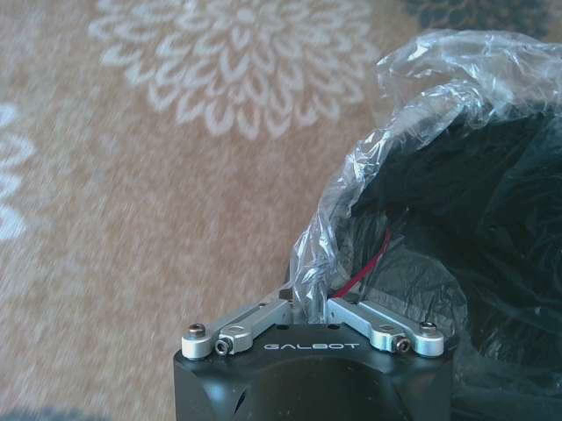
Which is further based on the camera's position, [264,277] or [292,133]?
[292,133]

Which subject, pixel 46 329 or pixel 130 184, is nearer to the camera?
pixel 46 329

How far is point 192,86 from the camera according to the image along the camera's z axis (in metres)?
0.488

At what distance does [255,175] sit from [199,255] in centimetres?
13.0

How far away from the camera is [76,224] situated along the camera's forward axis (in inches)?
15.86

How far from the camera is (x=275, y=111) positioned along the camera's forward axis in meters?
0.504

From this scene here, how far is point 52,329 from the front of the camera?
367 mm

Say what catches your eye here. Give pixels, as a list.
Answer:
- clear bag liner (351,202)

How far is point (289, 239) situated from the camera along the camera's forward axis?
1.486 feet

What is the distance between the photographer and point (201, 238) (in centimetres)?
42.9

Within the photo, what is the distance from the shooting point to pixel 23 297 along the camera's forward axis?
37.0 cm

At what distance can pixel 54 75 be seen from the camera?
17.67 inches

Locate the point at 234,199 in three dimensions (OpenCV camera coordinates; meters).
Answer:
(-0.061, -0.020, 0.453)

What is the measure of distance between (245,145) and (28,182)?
266 millimetres

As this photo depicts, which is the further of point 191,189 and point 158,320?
point 191,189

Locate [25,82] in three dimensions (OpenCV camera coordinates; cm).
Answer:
(-32.7, -16.9, 43.8)

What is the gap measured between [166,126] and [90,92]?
0.355ft

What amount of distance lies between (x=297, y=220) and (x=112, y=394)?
28.8 centimetres
